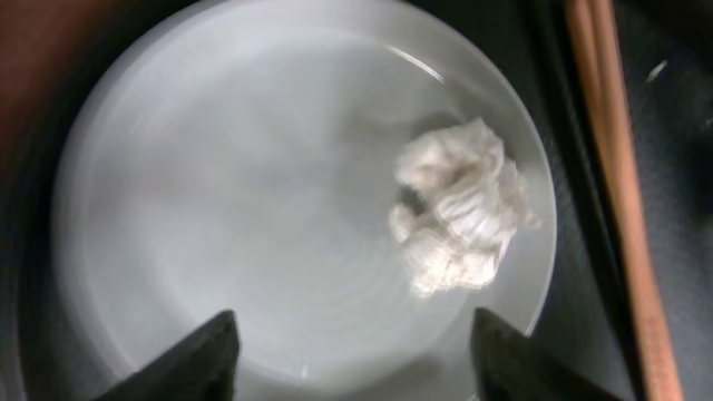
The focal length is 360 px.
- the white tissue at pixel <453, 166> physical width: 0.06 m
